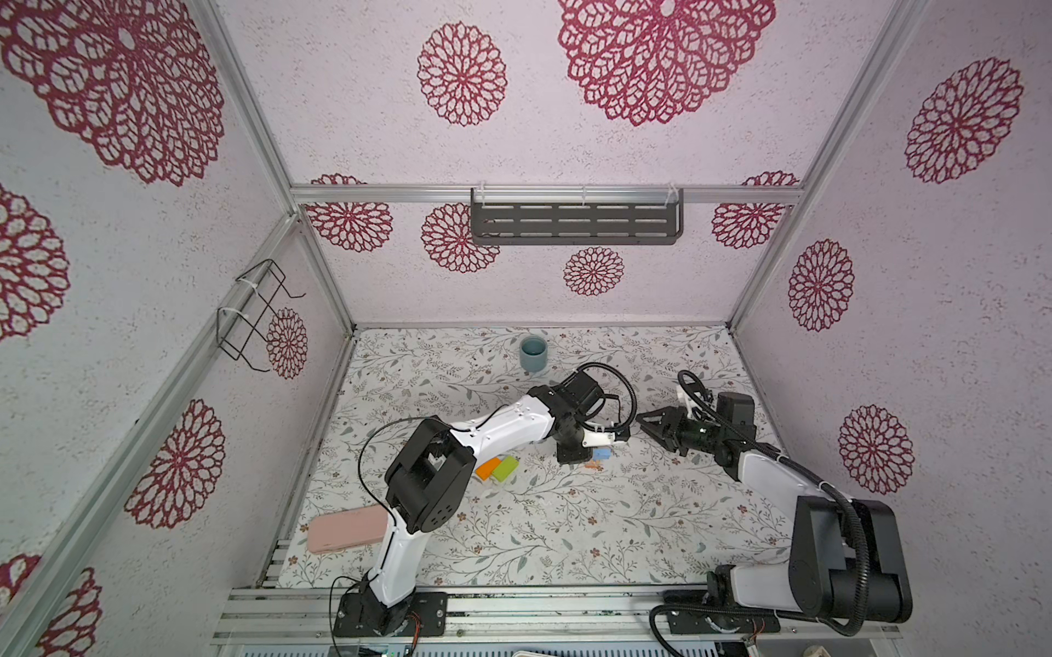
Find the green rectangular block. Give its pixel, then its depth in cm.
(507, 465), 95.3 cm
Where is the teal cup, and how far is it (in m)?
(533, 354), 1.092 m
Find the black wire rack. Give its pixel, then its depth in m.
(239, 326), 0.763 m
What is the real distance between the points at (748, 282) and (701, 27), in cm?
65.3
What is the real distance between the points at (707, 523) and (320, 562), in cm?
80.0
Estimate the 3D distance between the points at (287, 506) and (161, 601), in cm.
30.1
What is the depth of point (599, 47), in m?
0.747
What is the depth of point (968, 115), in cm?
62.4
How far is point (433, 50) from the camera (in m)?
0.753
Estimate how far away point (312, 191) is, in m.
0.937
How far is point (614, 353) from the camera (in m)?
1.178
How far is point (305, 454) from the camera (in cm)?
101.9
